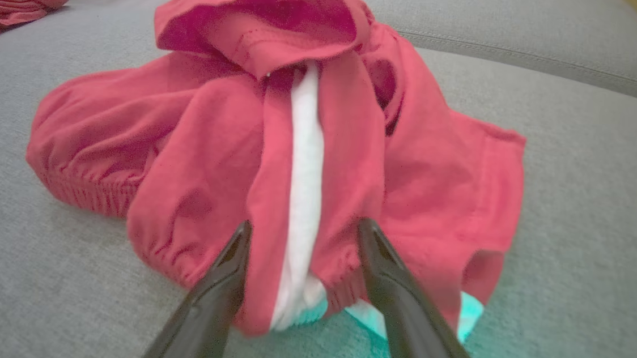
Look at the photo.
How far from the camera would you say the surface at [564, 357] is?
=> It's roughly 0.09 m from the lens.
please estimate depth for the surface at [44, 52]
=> Looks like 0.24 m.
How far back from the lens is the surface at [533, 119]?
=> About 0.19 m from the camera.
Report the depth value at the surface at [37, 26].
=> About 0.30 m.
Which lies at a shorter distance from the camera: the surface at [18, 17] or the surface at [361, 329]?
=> It's the surface at [361, 329].
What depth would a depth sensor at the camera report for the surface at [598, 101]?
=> Close to 0.22 m.
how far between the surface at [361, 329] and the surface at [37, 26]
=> Roughly 0.45 m.
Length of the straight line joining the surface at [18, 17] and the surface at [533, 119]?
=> That's roughly 0.52 m.
